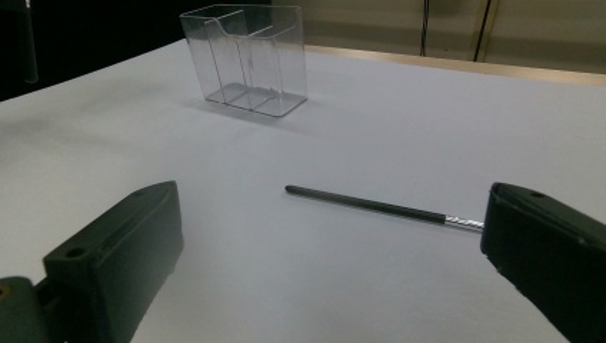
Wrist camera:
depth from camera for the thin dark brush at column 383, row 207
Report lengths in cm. 21.7 centimetres.
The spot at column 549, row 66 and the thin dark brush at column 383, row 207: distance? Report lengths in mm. 1435 millimetres.
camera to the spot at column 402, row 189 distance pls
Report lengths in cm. 23.1 centimetres.
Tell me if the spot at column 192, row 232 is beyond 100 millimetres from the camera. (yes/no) Yes.
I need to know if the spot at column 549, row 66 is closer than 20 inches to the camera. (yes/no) No.
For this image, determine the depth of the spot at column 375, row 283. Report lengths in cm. 17.3 centimetres.
